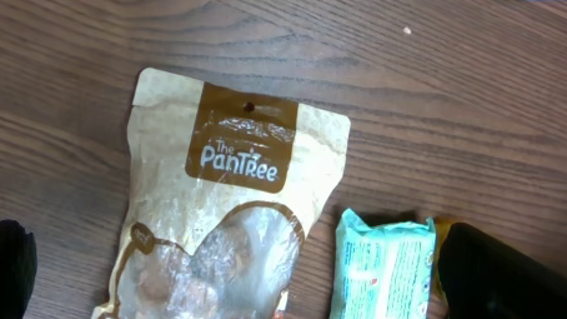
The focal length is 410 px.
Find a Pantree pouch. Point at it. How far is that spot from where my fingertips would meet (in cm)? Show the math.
Where the fingertips would meet: at (221, 246), depth ≈ 9.5 cm
Pantree pouch: at (239, 153), depth ≈ 27.0 cm
Ahead = object depth - fingertip depth = 27.0 - 9.5 = 17.5 cm
Right of the fingertips ≈ 1.0 cm
Down from the fingertips ≈ 0.0 cm
Straight-line distance = √(ahead² + right² + down²) = √(17.5² + 1.0² + 0.0²) = 17.5 cm
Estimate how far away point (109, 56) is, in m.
0.283
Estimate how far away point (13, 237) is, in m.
0.088
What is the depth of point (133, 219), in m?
0.277
